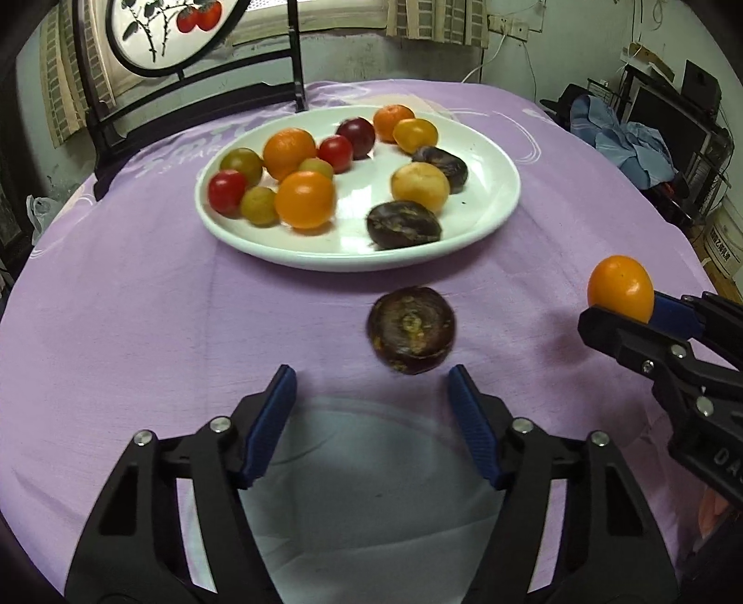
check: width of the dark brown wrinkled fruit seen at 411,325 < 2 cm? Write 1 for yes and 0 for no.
0
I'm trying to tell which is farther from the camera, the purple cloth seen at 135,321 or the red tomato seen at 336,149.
the red tomato
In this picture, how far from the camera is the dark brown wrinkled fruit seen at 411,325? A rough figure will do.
13 cm
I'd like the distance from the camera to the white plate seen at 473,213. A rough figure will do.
19 cm
